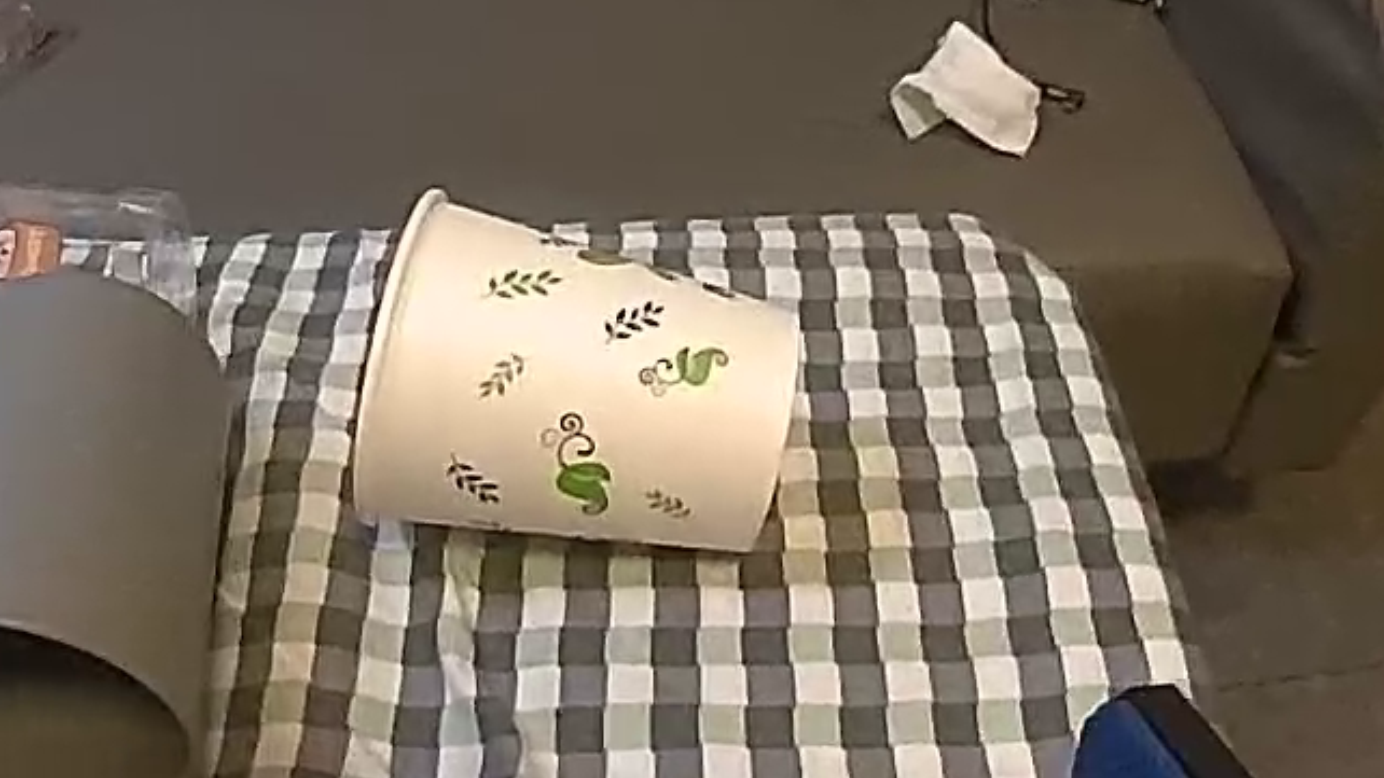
Tip to tip, the paper cup at column 546, row 382 measures about 82 mm.
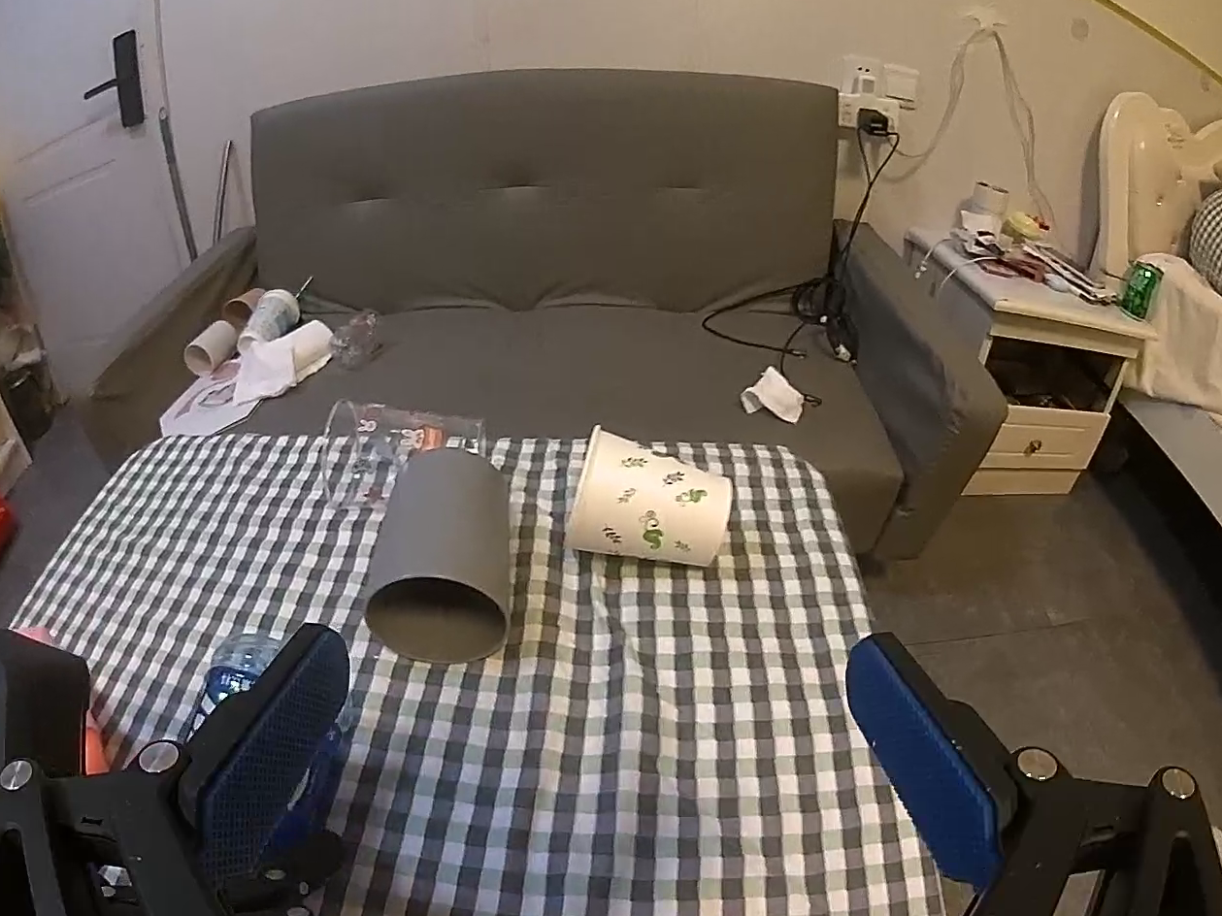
Tip to tip, the grey cup at column 457, row 505 measures about 116 mm.
